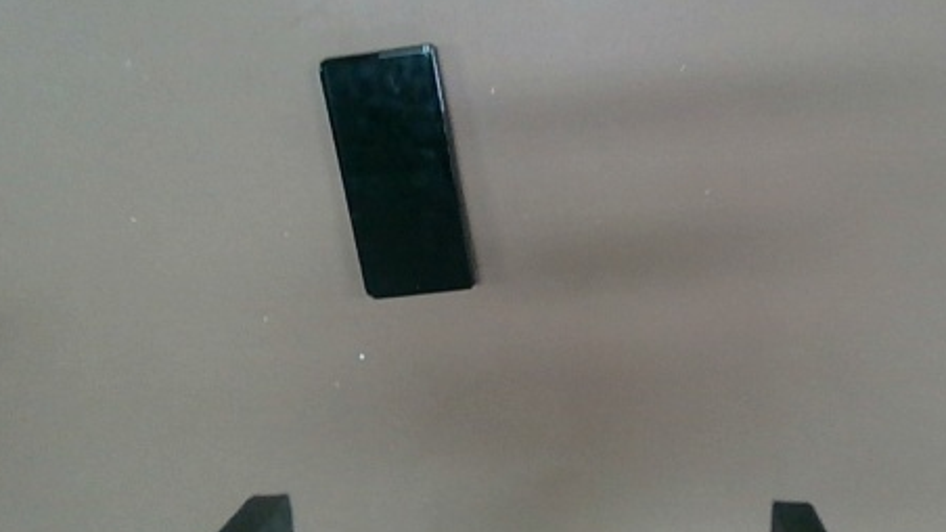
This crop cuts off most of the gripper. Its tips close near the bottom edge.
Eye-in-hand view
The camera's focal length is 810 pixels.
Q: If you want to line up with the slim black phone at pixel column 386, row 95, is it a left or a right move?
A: left
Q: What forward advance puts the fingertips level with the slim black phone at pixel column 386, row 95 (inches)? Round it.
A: 13
